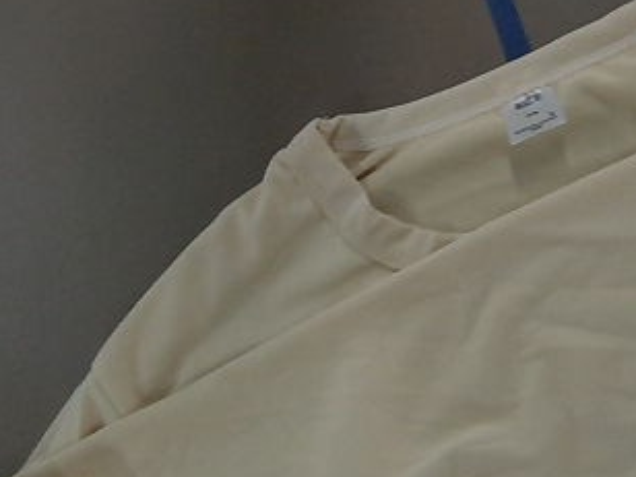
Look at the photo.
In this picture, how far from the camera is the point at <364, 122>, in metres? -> 0.380
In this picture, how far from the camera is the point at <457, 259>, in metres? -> 0.347
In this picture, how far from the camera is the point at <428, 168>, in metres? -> 0.363
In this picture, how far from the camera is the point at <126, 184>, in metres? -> 0.430
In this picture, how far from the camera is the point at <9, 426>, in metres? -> 0.435
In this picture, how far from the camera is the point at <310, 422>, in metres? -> 0.362
